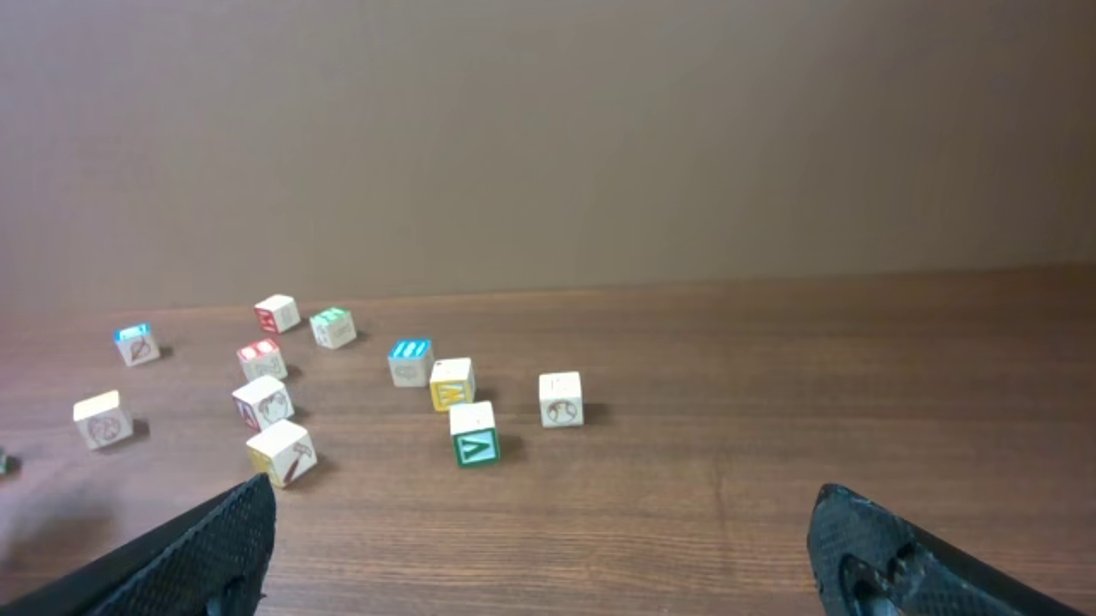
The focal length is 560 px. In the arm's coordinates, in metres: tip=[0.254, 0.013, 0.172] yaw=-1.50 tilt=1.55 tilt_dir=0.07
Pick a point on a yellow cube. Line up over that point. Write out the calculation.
Yellow cube: at (451, 377)
Going straight down, the gripper lands: below the picture
Offset right in the picture ≈ -0.085 m
Offset up in the picture ≈ 0.292 m
Picture right, in the arm's axes = (cos(yaw), sin(yaw)) = (cos(-1.50), sin(-1.50)) = (0.071, -0.997)
Picture up, in the arm's axes = (-sin(yaw), cos(yaw)) = (0.997, 0.071)
Move = offset right × picture right + offset up × picture up = -0.085 × (0.071, -0.997) + 0.292 × (0.997, 0.071) = (0.285, 0.105) m
New position = tip + move = (0.254, 0.013) + (0.285, 0.105) = (0.539, 0.118) m
Distance to move = √(0.285² + 0.105²) = 0.304 m
Lined up already (within 0.02 m)? 0.304 ≥ 0.02, so no
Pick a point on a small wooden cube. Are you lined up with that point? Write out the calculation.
Small wooden cube: at (279, 447)
Going straight down, the gripper lands: below the picture
Offset right in the picture ≈ -0.190 m
Offset up in the picture ≈ 0.220 m
Picture right, in the arm's axes = (cos(yaw), sin(yaw)) = (cos(-1.50), sin(-1.50)) = (0.071, -0.997)
Picture up, in the arm's axes = (-sin(yaw), cos(yaw)) = (0.997, 0.071)
Move = offset right × picture right + offset up × picture up = -0.190 × (0.071, -0.997) + 0.220 × (0.997, 0.071) = (0.206, 0.205) m
New position = tip + move = (0.254, 0.013) + (0.206, 0.205) = (0.460, 0.218) m
Distance to move = √(0.206² + 0.205²) = 0.291 m
Lined up (within 0.02 m)? 0.291 ≥ 0.02, so no
